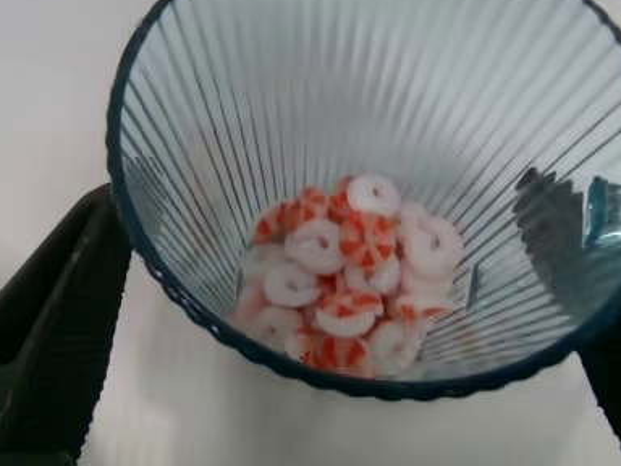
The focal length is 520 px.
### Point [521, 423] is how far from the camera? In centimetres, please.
approximately 17.1cm

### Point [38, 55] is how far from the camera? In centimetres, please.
approximately 21.5cm

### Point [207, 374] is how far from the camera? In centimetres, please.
approximately 17.1cm

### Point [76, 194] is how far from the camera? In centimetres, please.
approximately 19.2cm

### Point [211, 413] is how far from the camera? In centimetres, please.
approximately 16.7cm

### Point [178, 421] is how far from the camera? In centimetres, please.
approximately 16.6cm

